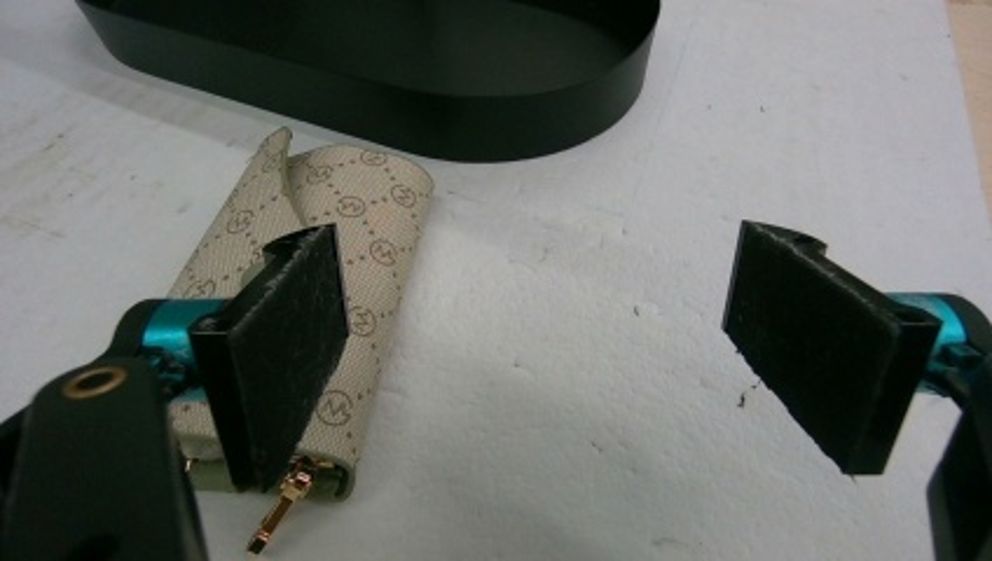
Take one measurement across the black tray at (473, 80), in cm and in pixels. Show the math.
Actual size ≈ 20.9 cm
Opposite edges: (174, 80), (642, 80)
Size in pixels = 642 - 174 = 468 px
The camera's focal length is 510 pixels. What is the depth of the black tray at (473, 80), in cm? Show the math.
Depth = focal length · actual size / size in pixels = 510 · 20.9 / 468 = 22.8 cm
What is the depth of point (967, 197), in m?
0.19
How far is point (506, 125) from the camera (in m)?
0.19
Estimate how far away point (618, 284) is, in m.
0.17
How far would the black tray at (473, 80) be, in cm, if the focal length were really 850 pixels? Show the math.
Depth = focal length · actual size / size in pixels = 850 · 20.9 / 468 = 38.0 cm
